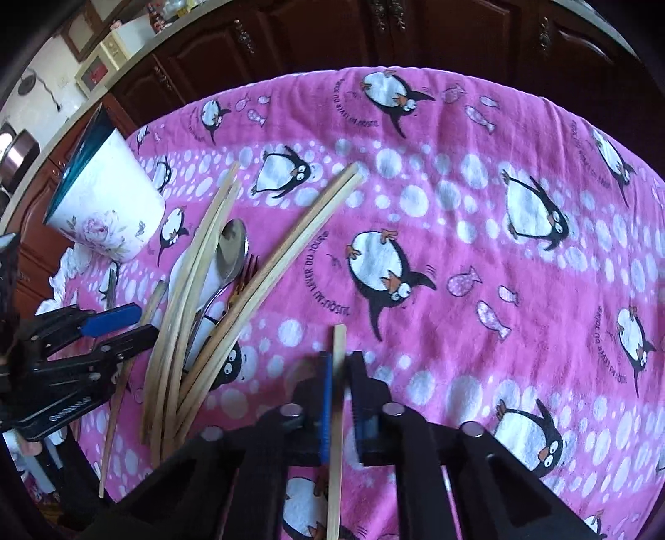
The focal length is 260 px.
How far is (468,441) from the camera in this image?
2.29 inches

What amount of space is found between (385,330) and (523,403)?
3.26 inches

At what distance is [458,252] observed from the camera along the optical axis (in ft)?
0.44

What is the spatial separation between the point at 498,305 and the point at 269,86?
25.8 cm

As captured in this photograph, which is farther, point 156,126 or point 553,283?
point 156,126

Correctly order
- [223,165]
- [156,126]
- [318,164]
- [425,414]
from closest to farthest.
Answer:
1. [425,414]
2. [318,164]
3. [223,165]
4. [156,126]

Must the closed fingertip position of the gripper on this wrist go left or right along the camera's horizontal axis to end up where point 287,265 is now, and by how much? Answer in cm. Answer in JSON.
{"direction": "left", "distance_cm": 2.9}

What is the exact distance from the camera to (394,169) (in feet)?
0.52

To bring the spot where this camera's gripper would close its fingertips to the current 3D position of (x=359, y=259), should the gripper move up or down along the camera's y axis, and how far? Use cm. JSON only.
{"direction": "up", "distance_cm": 5.7}

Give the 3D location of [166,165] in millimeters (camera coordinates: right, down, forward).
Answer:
(-213, -165, 241)

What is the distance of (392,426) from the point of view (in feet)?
0.23

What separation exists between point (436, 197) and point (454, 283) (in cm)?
6.0

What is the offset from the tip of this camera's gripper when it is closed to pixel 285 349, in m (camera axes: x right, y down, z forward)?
(-0.028, -0.008, 0.004)

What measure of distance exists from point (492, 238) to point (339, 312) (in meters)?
0.10

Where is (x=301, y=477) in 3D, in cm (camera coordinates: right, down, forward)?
(-1.7, 9.1, 10.4)

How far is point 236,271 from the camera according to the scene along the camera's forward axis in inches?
5.96

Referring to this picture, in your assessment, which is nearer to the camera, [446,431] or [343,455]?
[446,431]

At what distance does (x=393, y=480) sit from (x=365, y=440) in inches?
2.14

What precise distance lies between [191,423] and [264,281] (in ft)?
0.33

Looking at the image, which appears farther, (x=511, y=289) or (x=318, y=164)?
(x=318, y=164)

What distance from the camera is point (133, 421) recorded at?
13.4 centimetres

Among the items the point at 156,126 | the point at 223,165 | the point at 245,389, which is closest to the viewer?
the point at 245,389

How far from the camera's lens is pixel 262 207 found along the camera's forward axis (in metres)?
0.18

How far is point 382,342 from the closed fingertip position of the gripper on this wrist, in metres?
0.03

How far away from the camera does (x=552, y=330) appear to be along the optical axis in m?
0.10

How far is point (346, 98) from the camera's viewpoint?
0.512ft

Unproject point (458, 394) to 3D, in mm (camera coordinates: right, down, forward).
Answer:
(58, 47, 104)
